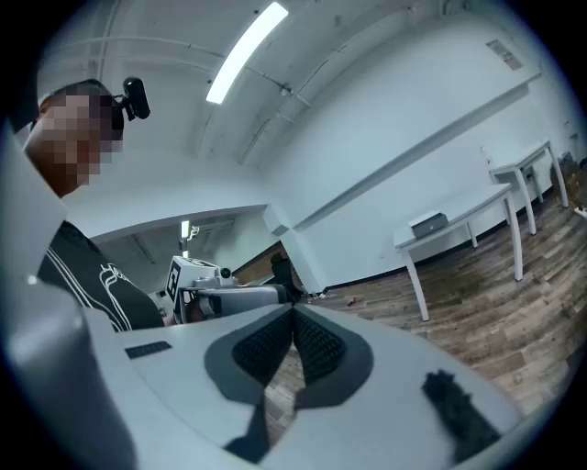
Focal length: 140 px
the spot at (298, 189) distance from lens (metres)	2.299
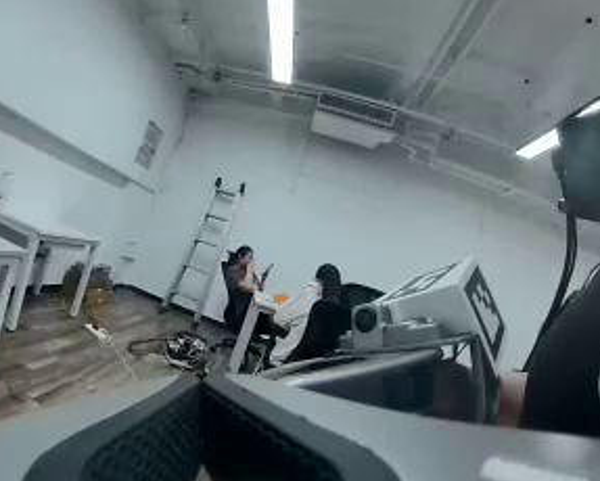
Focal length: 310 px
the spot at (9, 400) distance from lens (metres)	1.013
